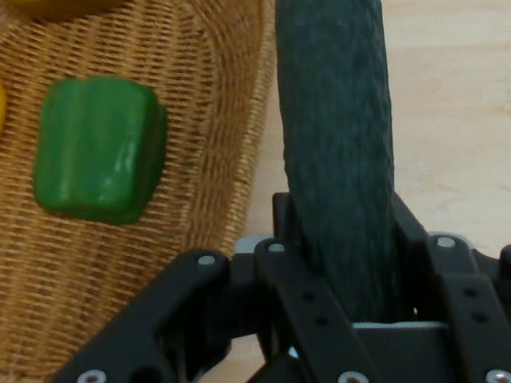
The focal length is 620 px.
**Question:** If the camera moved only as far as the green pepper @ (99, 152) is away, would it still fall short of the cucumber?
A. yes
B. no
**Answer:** B.

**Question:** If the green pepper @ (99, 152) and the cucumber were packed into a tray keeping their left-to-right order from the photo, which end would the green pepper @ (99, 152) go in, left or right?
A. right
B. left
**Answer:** B.

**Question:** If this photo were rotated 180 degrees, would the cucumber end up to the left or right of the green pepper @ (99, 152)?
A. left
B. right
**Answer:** A.

